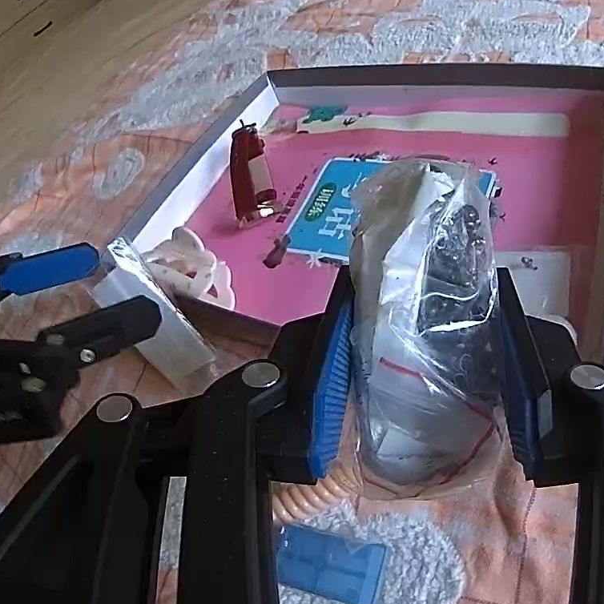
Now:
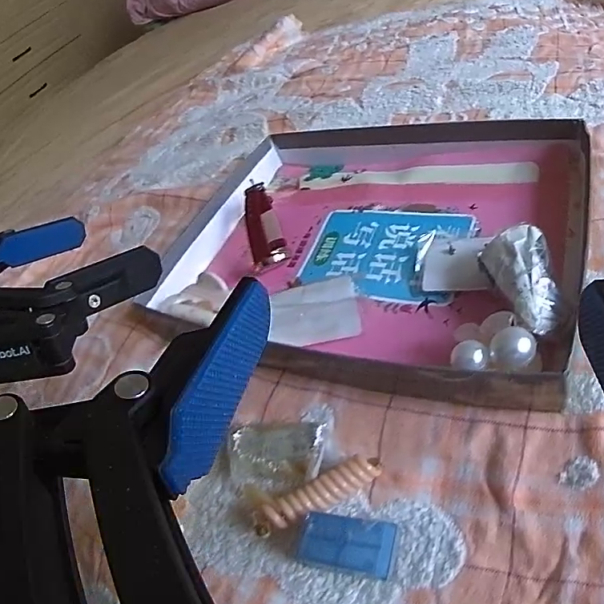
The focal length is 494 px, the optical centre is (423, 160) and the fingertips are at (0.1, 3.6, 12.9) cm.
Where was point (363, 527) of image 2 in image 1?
[346, 550]
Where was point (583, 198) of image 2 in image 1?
out of view
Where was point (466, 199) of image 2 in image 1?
[485, 151]
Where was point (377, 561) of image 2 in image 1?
[361, 591]
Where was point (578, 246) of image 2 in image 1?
out of view
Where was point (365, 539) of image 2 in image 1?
[348, 564]
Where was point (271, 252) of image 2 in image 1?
[258, 205]
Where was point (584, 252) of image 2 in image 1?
out of view
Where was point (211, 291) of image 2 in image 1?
[187, 250]
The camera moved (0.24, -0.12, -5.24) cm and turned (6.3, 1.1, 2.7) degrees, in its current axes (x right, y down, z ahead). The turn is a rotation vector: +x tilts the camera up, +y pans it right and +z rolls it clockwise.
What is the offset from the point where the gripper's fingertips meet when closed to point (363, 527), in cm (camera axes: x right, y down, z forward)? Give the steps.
Same point in image 1: (346, 550)
Lens distortion: too large to triangulate
Estimated depth ≈ 18.0 cm
Right of the camera ≈ -2.8 cm
Down from the camera ≈ 16.9 cm
From the fingertips = (right, down, depth) - fingertips = (-2.8, 16.9, 18.0) - (0.1, 3.6, 12.9) = (-2.9, 13.3, 5.1) cm
Between the fingers? no
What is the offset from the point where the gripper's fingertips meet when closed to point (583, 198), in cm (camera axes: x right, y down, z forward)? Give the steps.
Same point in image 1: out of view, so can't triangulate
Estimated depth ≈ 32.3 cm
Right of the camera ≈ 10.9 cm
Down from the camera ≈ 2.6 cm
From the fingertips = (right, down, depth) - fingertips = (10.9, 2.6, 32.3) - (0.1, 3.6, 12.9) = (10.8, -1.0, 19.4) cm
Between the fingers? no
